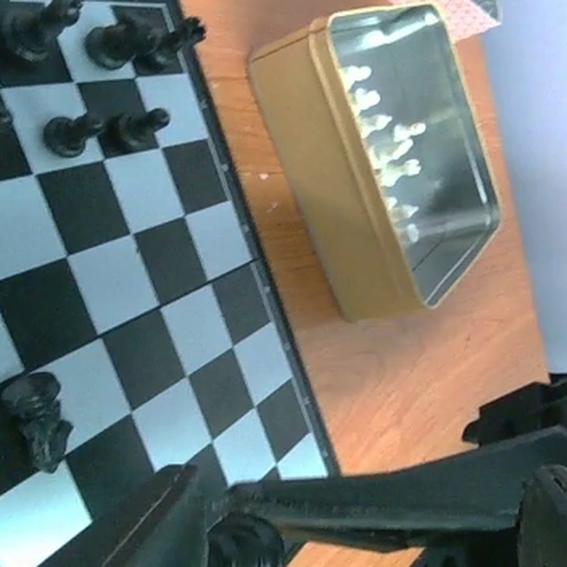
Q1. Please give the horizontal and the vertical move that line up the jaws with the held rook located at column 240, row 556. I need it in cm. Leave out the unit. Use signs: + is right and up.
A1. -2.3, -2.3

